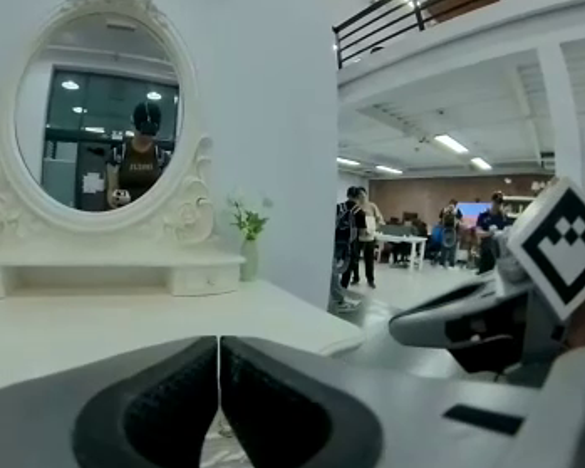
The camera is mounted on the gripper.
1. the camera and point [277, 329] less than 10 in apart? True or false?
false
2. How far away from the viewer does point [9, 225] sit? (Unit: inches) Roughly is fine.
13 in
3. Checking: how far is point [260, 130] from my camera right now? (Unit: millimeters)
785 mm
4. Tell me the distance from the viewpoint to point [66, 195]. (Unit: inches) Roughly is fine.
18 in
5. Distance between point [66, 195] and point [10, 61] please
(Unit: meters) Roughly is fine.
0.39 m
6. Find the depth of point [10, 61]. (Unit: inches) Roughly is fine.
11 in
